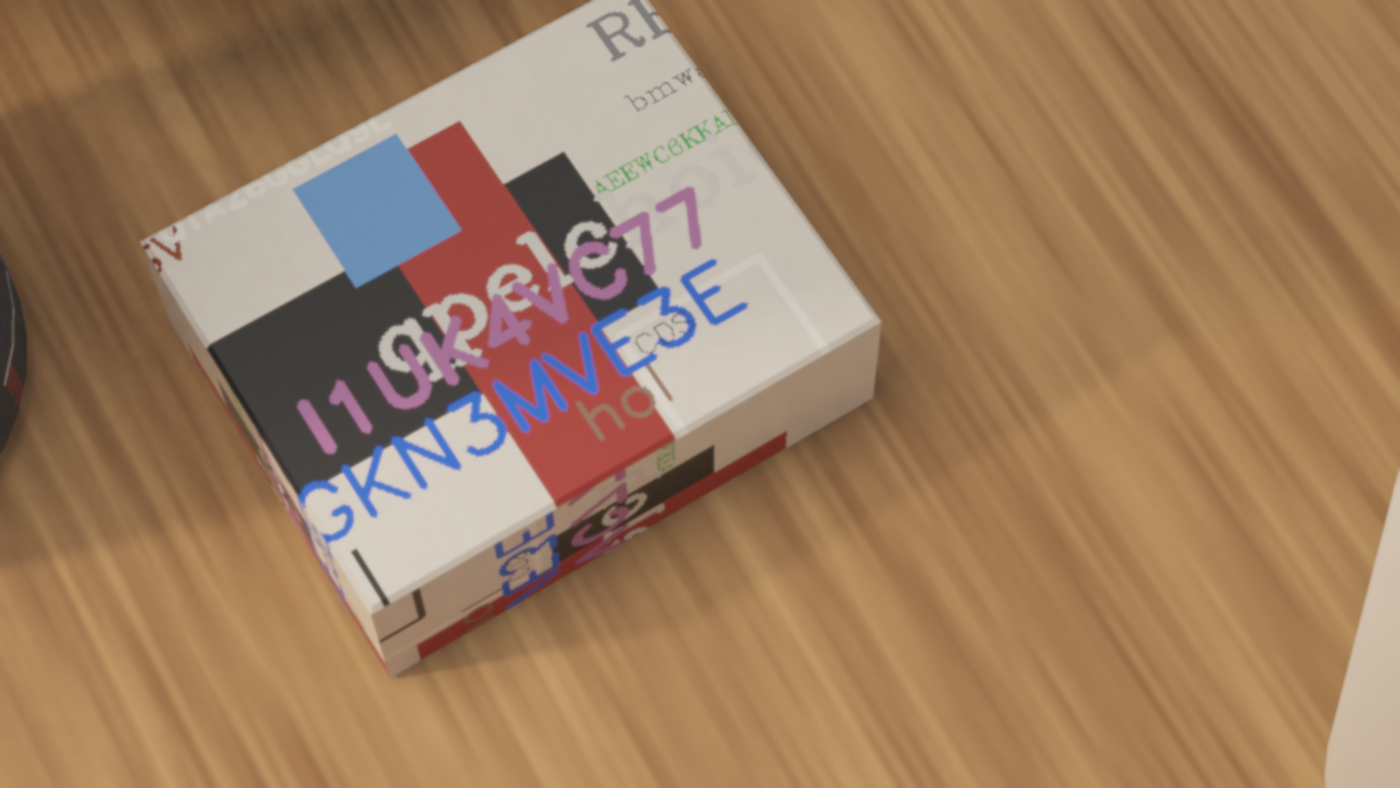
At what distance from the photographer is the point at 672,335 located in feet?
1.41

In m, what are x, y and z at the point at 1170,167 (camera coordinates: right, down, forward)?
(0.074, -0.036, 0.473)

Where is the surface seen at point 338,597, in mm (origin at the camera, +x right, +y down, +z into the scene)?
(-53, 30, 444)

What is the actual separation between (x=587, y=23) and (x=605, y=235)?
36 millimetres

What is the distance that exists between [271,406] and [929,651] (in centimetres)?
10.2

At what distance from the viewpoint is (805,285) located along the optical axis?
43.3 centimetres

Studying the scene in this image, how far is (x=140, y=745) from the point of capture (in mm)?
434

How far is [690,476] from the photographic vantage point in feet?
1.44

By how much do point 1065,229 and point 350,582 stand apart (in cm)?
12.9

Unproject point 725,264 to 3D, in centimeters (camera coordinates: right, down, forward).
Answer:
(0.4, -1.9, 43.5)

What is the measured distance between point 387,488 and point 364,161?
0.05 m

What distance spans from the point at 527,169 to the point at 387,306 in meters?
0.03

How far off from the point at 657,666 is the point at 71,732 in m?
0.09

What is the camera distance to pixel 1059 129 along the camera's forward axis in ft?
1.56

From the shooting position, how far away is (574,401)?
426 mm

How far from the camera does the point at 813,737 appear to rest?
434 mm

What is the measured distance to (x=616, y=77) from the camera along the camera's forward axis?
17.64 inches

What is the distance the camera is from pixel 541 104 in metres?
0.45
